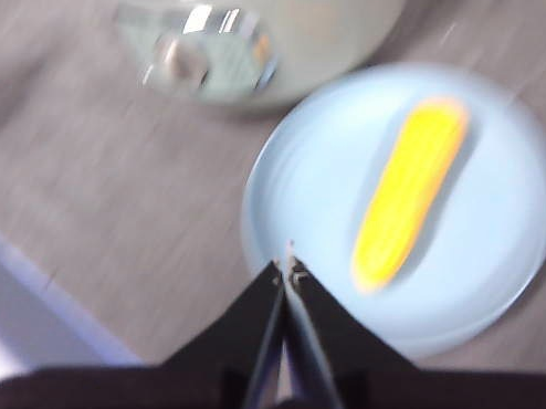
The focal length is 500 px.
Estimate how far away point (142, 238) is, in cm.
39.0
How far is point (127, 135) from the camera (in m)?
0.449
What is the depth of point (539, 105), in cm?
36.9
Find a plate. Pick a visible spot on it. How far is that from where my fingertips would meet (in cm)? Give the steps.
Where the fingertips would meet: at (285, 271), depth ≈ 13.4 cm
Plate: at (499, 199), depth ≈ 33.5 cm
Forward = object depth − fingertip depth = 33.5 − 13.4 = 20.1 cm
Right of the fingertips ≈ 14.3 cm
Down from the fingertips ≈ -1.0 cm
Total distance = √(forward² + right² + down²) = √(20.1² + 14.3² + (-1.0)²) = 24.7 cm
